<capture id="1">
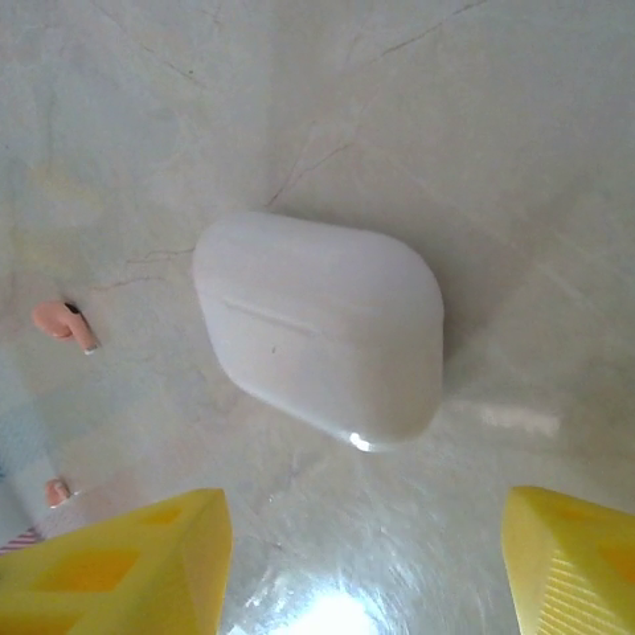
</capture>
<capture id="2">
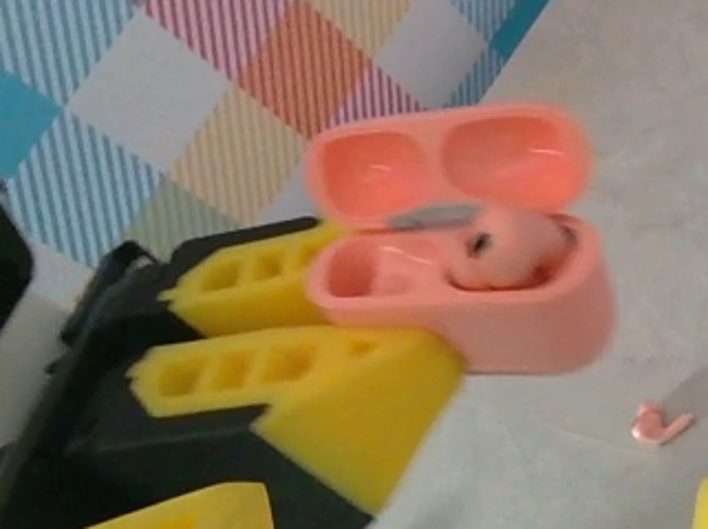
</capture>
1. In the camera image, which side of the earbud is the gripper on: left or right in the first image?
right
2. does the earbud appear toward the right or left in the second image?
right
